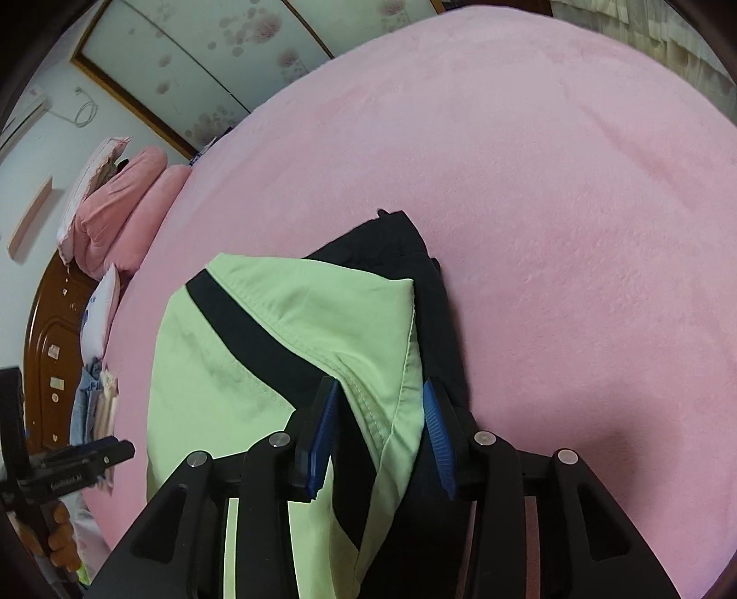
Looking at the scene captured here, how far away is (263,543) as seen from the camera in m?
0.040

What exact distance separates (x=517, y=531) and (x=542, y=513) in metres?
0.025

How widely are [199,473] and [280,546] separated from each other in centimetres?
3.5

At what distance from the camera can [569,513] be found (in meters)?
0.042

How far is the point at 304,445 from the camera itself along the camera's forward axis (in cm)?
7.3

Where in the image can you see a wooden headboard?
[51, 350]

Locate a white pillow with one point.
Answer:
(99,314)

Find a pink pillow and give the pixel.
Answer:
[125, 208]

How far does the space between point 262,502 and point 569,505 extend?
0.074 meters

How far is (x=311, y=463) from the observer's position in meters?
0.069

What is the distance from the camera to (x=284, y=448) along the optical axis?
7.2 cm

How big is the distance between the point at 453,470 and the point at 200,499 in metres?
0.068

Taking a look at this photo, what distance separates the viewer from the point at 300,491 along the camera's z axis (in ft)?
0.208

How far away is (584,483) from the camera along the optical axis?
0.049 meters

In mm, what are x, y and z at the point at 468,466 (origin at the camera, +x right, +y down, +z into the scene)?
(27, 44, 68)

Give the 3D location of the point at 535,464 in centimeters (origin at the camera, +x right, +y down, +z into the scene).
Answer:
(4.9, 4.6, 6.5)

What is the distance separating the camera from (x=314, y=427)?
3.22 inches
